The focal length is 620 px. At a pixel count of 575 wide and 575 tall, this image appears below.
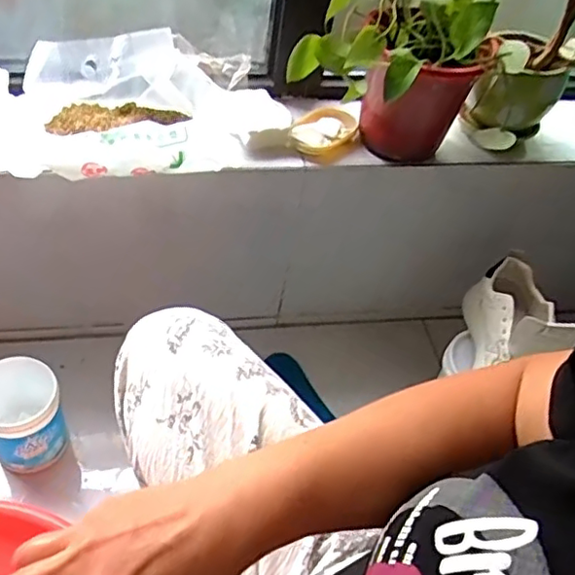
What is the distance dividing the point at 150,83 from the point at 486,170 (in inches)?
18.49

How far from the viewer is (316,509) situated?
332mm

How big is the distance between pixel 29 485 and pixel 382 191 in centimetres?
64.6

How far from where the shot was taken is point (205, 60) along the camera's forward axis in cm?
84.3

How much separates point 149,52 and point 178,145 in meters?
0.148

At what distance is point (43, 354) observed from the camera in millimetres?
938

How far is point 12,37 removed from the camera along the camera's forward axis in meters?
0.917

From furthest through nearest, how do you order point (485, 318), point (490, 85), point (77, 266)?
1. point (77, 266)
2. point (485, 318)
3. point (490, 85)

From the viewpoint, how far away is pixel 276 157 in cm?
84.4

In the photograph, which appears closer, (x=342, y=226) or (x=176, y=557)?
(x=176, y=557)

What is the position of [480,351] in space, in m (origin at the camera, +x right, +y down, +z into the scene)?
(0.263, 0.091, 0.870)

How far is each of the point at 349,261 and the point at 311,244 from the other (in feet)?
0.239

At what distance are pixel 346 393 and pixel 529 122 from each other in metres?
0.527

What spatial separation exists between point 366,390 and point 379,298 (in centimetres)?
18.6

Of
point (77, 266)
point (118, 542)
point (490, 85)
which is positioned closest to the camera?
point (118, 542)

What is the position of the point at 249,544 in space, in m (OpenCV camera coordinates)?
(-0.020, 0.134, 0.308)

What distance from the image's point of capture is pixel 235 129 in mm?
852

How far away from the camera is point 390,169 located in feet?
2.815

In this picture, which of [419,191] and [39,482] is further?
[419,191]

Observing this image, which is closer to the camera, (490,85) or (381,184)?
(490,85)

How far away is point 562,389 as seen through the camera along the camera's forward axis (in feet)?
1.024

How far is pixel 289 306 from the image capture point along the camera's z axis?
104.9 centimetres

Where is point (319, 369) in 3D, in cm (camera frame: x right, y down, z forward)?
(5.6, 14.9, 110.7)
